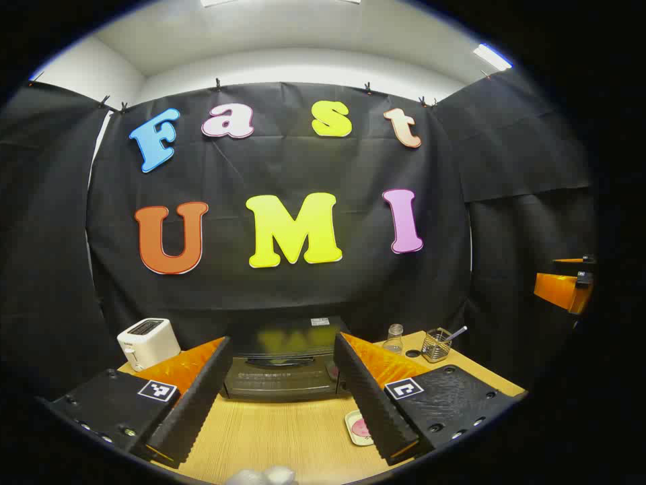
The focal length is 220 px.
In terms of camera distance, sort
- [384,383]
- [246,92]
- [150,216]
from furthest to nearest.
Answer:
[246,92] > [150,216] > [384,383]

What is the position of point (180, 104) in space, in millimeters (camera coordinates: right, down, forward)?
(-632, -776, 651)

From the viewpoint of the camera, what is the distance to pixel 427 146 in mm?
899

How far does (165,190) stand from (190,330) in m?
0.619

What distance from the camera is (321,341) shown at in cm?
42.1

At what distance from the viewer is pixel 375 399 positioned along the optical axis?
68mm

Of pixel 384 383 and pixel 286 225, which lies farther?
pixel 286 225

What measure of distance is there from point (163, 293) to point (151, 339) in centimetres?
26.0

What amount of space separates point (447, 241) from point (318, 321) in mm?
742

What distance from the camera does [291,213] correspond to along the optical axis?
30.50 inches

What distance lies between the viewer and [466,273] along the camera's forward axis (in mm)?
919

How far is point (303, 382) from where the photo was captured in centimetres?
38.8

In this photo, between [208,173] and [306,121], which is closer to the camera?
[208,173]

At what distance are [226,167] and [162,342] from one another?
743mm

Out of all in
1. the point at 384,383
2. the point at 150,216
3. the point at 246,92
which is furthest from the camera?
the point at 246,92

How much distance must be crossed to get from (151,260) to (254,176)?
53.5 cm

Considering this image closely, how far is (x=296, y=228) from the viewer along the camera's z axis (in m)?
0.771

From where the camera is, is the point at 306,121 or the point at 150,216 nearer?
the point at 150,216

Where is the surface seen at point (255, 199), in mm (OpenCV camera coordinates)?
(-244, -180, 745)

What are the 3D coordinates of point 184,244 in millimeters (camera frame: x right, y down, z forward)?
(-491, 8, 654)

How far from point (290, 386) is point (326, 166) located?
843mm

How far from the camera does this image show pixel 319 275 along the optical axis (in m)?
0.768

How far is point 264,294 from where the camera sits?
28.08 inches
